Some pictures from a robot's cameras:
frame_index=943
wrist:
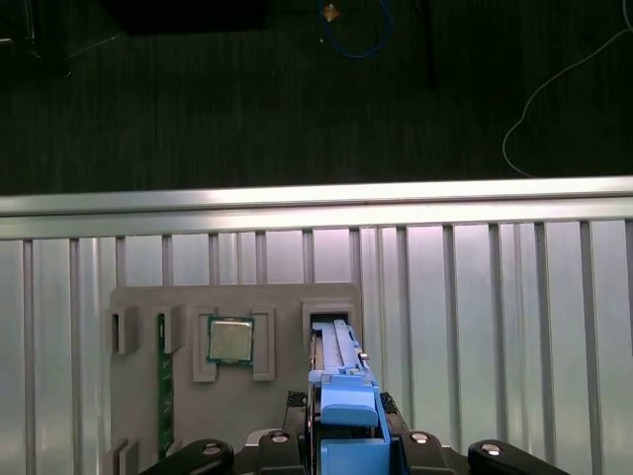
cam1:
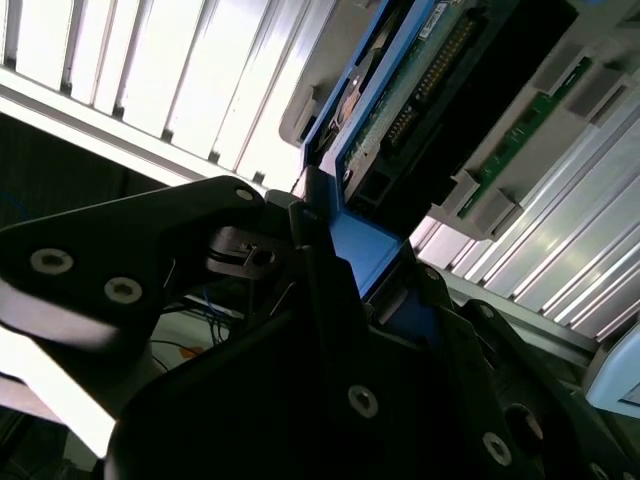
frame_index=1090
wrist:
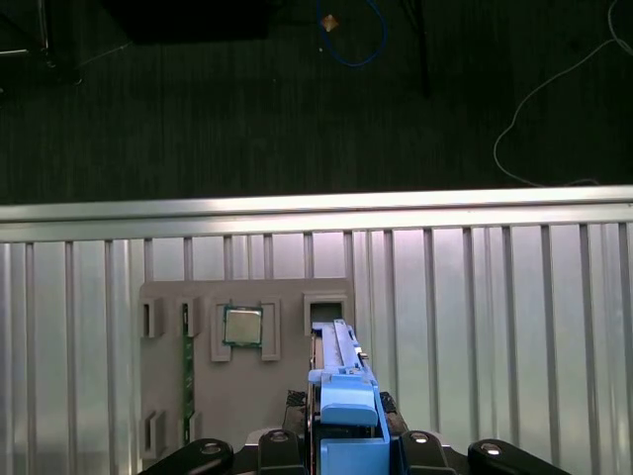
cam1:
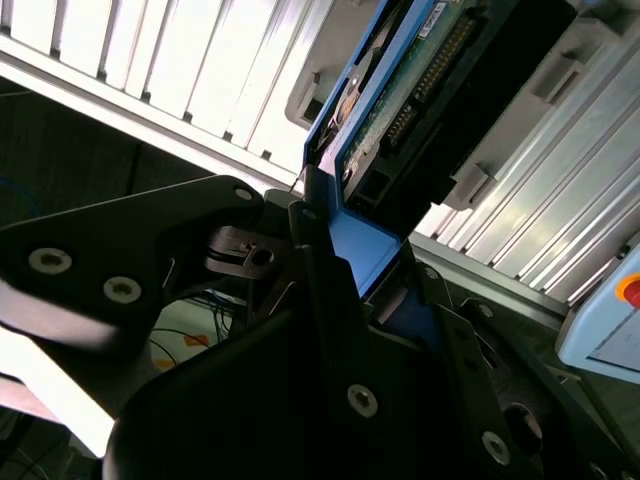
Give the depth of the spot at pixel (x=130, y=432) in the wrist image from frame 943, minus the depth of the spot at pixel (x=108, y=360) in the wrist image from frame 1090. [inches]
-2.5 inches

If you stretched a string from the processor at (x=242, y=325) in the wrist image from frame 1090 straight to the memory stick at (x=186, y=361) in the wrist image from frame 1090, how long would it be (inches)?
around 2.4 inches

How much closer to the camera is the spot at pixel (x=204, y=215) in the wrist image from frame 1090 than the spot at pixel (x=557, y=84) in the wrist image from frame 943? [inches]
30.2 inches

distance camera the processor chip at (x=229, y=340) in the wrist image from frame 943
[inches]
around 12.1 inches

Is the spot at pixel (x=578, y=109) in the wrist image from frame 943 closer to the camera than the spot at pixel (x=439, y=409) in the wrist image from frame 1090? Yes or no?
no

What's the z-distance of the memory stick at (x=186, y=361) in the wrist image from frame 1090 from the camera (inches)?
around 14.1 inches

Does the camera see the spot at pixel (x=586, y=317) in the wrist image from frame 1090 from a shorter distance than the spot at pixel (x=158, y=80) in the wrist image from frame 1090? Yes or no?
yes

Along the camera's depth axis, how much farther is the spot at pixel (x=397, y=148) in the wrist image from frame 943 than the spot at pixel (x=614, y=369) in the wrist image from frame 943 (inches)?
around 31.3 inches

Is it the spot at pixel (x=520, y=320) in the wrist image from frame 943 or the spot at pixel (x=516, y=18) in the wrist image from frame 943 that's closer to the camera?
the spot at pixel (x=520, y=320) in the wrist image from frame 943

